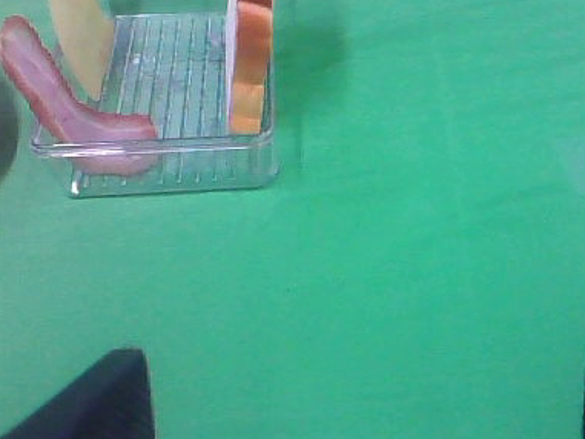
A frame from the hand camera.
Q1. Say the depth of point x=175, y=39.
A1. 56.0 centimetres

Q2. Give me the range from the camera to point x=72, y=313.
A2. 42.1 centimetres

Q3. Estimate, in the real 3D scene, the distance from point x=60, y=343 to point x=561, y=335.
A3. 25.9 centimetres

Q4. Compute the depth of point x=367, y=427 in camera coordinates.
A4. 37.1 centimetres

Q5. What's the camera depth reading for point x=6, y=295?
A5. 43.1 centimetres

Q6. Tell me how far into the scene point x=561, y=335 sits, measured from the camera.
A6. 39.4 centimetres

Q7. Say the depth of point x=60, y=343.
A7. 41.1 centimetres

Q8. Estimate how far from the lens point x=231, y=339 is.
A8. 40.5 centimetres

